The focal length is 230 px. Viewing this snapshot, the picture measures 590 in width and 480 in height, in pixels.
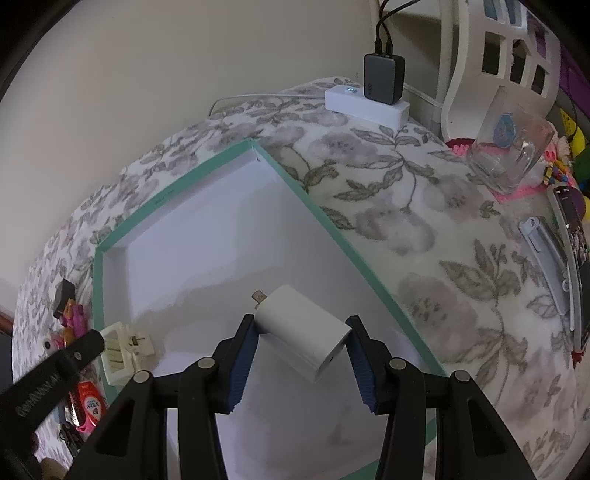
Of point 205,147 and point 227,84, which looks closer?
point 205,147

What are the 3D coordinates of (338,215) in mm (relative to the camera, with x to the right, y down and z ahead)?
(34, -38, 188)

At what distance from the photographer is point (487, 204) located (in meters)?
0.168

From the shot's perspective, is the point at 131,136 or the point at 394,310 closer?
the point at 394,310

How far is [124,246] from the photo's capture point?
0.218m

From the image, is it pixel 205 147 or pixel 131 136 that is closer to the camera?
pixel 205 147

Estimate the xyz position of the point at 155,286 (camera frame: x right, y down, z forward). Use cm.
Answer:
(-13.8, 2.5, 18.6)

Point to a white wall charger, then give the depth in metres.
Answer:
(302,332), 0.099 metres

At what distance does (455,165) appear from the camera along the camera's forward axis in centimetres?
19.6

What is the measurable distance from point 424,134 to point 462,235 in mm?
157

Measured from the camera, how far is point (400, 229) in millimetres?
172

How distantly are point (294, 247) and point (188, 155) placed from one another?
242 mm

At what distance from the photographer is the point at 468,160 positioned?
20.5cm

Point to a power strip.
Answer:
(369,103)

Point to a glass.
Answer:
(513,147)

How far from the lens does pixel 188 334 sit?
0.159 m

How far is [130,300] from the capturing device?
18.5 centimetres

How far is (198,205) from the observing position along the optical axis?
0.728 feet

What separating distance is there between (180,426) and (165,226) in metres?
0.226

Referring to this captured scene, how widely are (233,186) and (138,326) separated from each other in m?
0.173

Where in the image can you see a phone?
(575, 266)
